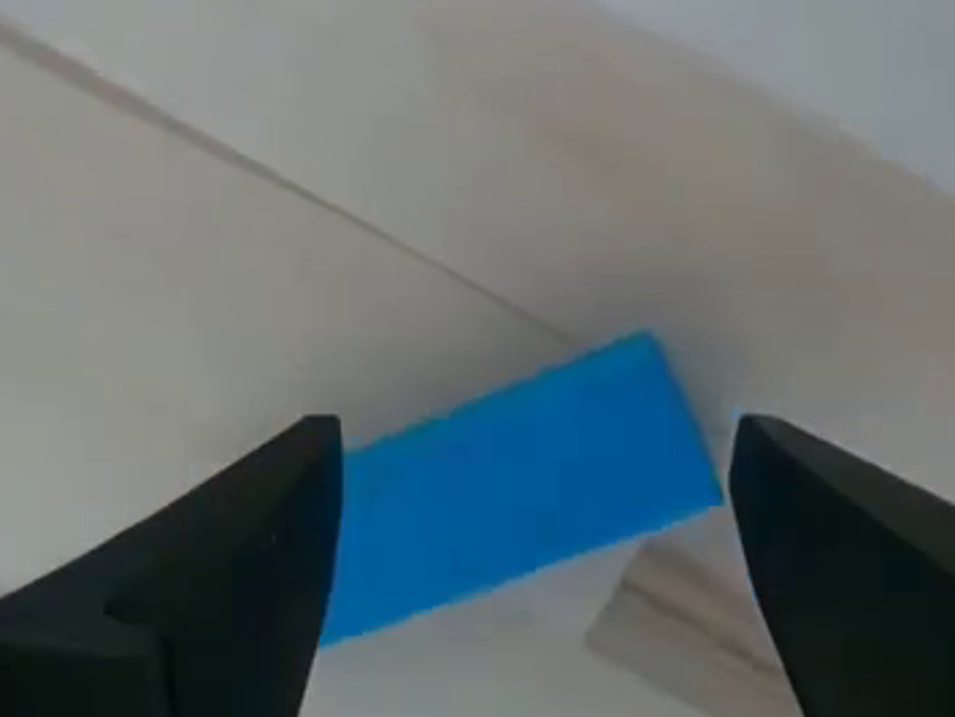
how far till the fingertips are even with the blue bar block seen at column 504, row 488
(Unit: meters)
0.016 m

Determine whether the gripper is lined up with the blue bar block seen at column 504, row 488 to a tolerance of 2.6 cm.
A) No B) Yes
B

